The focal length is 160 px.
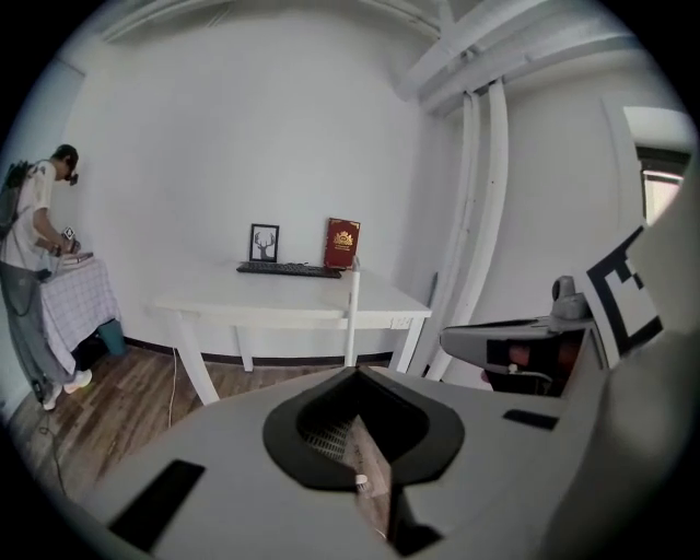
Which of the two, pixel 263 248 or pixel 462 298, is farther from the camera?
pixel 263 248

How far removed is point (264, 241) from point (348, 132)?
0.776 metres

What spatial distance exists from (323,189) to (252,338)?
100.3cm

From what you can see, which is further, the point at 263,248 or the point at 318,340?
the point at 318,340

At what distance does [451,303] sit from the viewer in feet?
2.647

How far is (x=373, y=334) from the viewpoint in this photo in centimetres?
118.1

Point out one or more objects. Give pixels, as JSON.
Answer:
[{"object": "person", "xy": [31, 273]}]

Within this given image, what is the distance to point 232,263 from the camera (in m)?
0.711

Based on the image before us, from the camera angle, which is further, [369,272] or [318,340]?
[318,340]

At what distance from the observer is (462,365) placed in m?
0.866

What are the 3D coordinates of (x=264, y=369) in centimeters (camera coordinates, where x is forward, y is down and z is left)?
(99.9, 61.2, 62.8)

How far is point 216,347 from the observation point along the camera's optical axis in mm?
883

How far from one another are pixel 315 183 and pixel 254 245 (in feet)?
1.548

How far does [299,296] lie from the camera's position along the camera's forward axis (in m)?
0.454

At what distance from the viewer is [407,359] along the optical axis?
569 millimetres

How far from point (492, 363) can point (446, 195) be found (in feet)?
4.272

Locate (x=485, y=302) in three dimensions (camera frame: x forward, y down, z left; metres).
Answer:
(0.793, 0.115, -0.749)

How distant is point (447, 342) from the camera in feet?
0.433
